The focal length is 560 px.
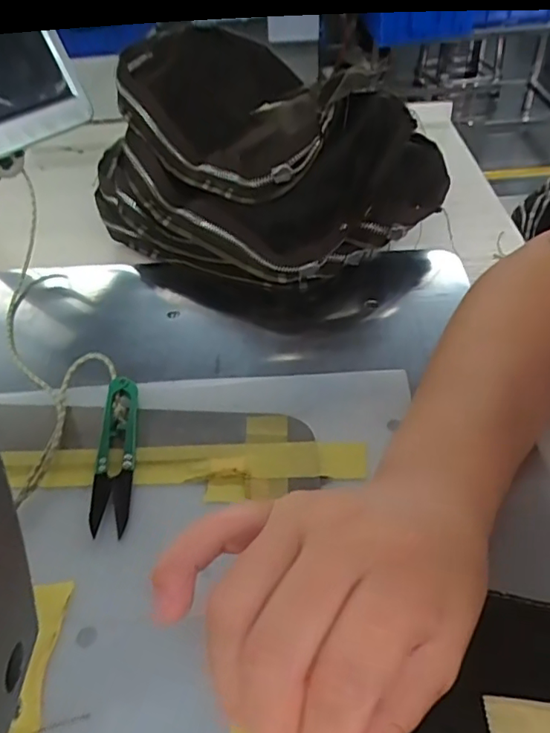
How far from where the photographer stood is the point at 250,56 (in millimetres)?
514

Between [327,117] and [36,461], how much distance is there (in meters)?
0.290

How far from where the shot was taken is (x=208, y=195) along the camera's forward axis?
437 millimetres

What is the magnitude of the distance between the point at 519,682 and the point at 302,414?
0.172 metres

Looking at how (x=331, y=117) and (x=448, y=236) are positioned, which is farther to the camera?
(x=448, y=236)

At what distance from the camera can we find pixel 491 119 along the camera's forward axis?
2.167 metres

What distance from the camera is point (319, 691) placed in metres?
0.141

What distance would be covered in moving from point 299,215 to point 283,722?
328mm

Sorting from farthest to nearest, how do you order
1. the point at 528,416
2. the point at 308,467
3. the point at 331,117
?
the point at 331,117, the point at 308,467, the point at 528,416

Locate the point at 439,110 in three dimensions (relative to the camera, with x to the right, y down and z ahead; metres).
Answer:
(0.211, -0.328, 0.720)

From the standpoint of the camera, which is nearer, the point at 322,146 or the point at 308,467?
the point at 308,467

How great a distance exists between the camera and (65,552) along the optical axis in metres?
0.286

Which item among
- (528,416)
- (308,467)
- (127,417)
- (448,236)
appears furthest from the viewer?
(448,236)

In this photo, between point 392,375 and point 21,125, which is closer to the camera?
point 392,375

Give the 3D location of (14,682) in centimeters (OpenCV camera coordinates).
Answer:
(-6.3, 7.6, 13.5)

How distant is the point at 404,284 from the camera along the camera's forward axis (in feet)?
1.485

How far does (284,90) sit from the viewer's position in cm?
56.5

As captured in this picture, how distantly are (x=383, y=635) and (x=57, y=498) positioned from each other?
8.66 inches

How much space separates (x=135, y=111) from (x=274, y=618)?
0.445 meters

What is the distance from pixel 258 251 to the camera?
403 mm

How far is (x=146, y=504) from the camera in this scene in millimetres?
306

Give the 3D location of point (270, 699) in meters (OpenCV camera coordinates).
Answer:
(-0.001, 0.085, 0.144)

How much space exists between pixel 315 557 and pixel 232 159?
0.342 m
